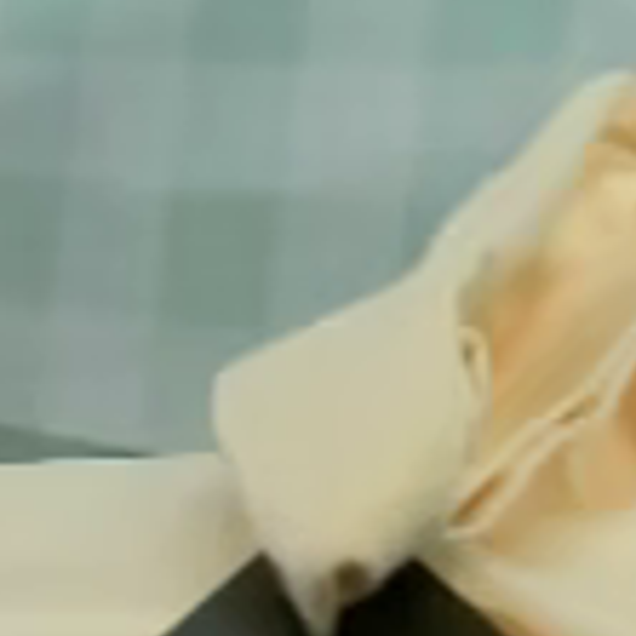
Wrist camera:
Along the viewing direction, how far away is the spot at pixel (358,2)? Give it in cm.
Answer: 39.5 cm
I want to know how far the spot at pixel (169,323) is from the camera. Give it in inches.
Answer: 16.3 in
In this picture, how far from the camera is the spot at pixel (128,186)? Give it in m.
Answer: 0.425 m
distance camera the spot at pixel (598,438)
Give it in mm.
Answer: 325 mm
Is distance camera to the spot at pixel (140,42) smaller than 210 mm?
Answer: no
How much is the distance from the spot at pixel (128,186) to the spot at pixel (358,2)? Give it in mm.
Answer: 95 mm
